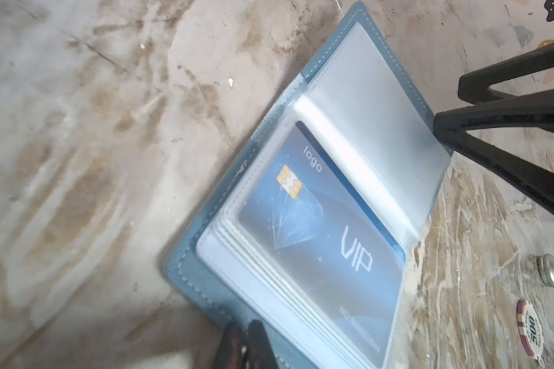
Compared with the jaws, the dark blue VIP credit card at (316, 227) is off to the right.
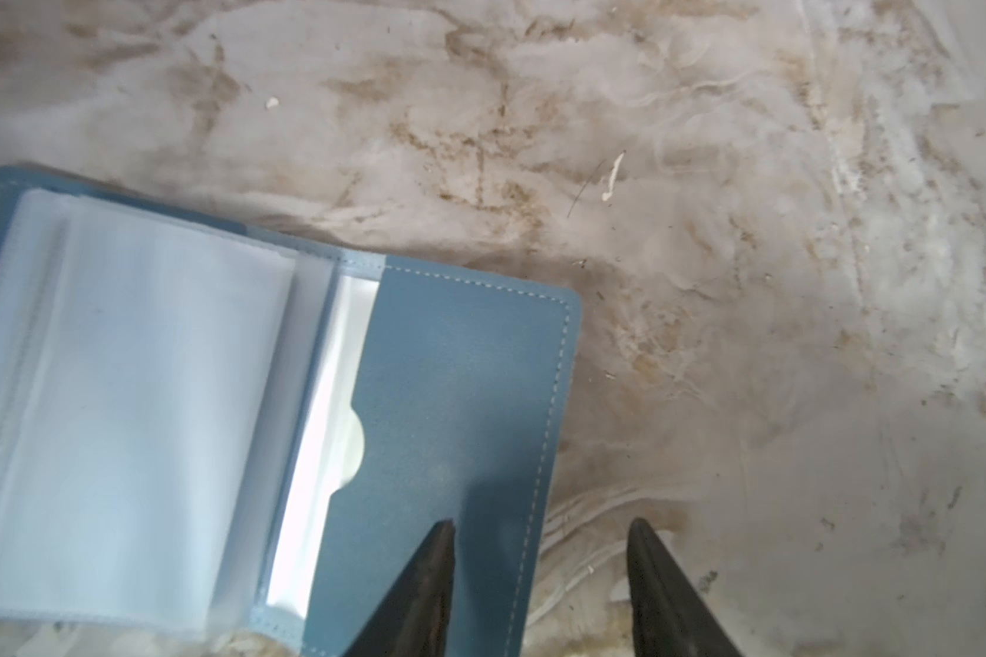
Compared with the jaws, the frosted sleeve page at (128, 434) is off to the left.
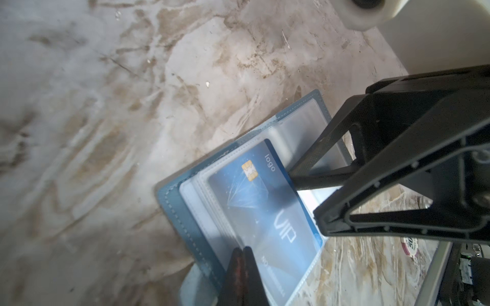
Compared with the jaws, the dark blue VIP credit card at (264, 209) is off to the right.
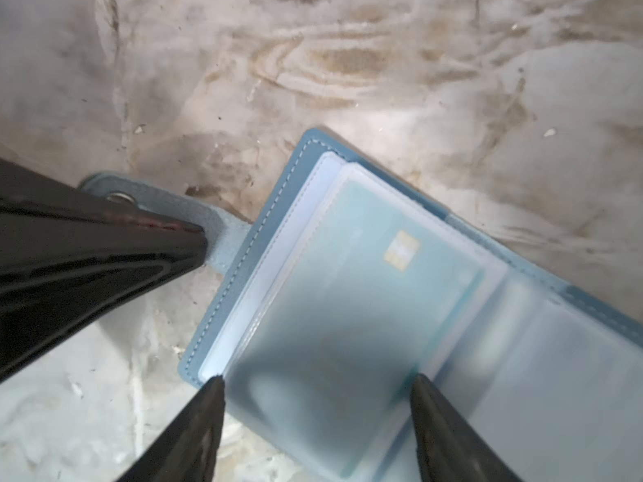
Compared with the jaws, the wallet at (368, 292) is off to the right.
